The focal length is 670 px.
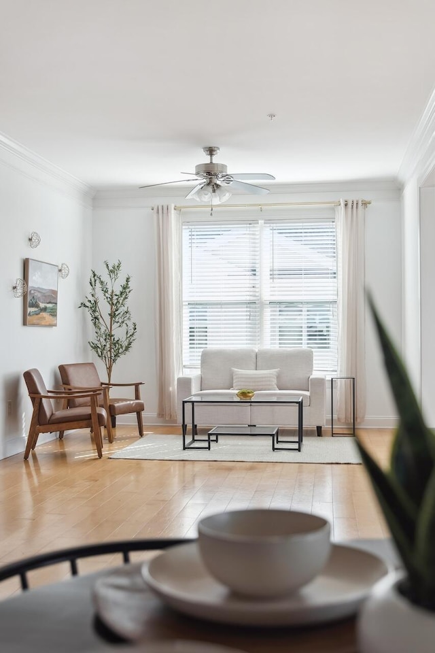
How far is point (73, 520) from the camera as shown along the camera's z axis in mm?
4176

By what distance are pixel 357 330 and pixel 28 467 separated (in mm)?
4245

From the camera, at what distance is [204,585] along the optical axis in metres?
0.85

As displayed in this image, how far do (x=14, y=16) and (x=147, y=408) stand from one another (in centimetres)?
557

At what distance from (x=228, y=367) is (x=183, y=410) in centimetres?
158

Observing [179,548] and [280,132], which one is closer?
[179,548]

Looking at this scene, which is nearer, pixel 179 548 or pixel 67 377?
pixel 179 548

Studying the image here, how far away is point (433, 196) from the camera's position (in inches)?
263

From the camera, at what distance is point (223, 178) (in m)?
6.59

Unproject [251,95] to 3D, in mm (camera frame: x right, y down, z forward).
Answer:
(265, -1820, 5266)

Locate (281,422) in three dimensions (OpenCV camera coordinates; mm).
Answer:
(701, 1053, 7359)

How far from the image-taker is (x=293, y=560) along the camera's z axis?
2.50ft

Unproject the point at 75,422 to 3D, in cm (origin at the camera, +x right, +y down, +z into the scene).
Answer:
(-137, 92, 646)

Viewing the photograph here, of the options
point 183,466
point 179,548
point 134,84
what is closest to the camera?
point 179,548

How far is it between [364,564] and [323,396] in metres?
6.63

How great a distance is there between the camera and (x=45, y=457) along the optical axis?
6.43m

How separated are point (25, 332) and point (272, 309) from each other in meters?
3.21

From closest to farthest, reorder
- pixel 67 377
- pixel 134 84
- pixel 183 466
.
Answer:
pixel 134 84 < pixel 183 466 < pixel 67 377

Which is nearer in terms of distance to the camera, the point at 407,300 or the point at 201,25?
the point at 201,25

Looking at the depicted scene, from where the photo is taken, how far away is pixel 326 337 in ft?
27.9

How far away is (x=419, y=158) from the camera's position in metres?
6.64

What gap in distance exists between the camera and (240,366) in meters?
8.17

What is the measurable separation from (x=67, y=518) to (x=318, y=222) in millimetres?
5450
